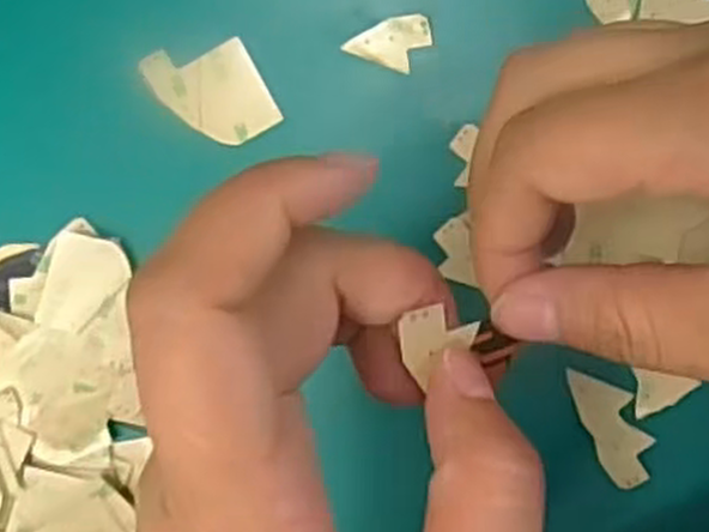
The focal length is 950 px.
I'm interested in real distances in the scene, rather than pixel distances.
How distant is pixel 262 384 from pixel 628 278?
0.241 feet

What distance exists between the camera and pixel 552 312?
7.62 inches

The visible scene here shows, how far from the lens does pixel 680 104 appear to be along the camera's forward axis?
157mm

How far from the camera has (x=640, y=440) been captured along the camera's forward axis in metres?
0.288

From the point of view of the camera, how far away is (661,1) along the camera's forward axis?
0.260 meters

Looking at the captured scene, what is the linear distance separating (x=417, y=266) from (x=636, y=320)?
0.151ft

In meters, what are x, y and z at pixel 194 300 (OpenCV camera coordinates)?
(-0.025, 0.005, 0.160)

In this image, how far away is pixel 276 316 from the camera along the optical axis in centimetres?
17.9

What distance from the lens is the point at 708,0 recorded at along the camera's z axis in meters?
0.256

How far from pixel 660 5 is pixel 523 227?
11.1 cm

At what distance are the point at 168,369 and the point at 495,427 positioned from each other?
65mm

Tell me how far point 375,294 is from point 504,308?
2.7 centimetres

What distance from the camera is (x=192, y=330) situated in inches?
6.31

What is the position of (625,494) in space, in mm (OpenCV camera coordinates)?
(82, 67, 292)

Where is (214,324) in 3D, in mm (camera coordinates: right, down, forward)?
(-22, 9, 161)

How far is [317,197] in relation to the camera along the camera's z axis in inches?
6.76

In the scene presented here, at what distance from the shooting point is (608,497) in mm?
293
